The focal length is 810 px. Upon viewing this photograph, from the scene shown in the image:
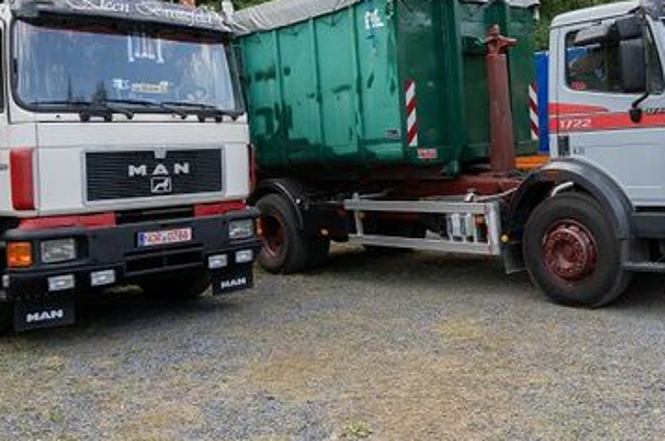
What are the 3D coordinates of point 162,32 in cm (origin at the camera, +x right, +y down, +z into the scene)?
(-142, -159, 692)

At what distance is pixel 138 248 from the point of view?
6.54 m

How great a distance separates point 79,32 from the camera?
21.3 feet

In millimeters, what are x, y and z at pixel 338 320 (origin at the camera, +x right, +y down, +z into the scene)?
(57, 865, 7154)

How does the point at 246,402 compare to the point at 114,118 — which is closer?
the point at 246,402

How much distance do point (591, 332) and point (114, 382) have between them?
138 inches

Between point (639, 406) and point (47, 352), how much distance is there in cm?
447

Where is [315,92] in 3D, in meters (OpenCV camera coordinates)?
(-0.18, -1.41, 8.91)

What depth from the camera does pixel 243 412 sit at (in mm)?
4969

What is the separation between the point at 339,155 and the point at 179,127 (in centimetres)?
235

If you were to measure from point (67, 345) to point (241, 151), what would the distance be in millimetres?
2124

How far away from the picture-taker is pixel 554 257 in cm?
713

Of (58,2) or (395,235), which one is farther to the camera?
(395,235)

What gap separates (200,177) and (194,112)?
1.81 ft

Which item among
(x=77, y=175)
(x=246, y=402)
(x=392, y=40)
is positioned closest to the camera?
(x=246, y=402)

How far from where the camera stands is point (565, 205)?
697 centimetres

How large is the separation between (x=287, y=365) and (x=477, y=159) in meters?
3.43

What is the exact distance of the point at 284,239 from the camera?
9.60 m

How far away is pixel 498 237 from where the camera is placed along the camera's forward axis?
7579mm

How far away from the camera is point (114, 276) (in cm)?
648

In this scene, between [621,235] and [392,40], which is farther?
[392,40]

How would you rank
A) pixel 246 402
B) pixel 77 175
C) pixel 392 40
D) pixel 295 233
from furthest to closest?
pixel 295 233 → pixel 392 40 → pixel 77 175 → pixel 246 402

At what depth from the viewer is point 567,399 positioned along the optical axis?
480 cm
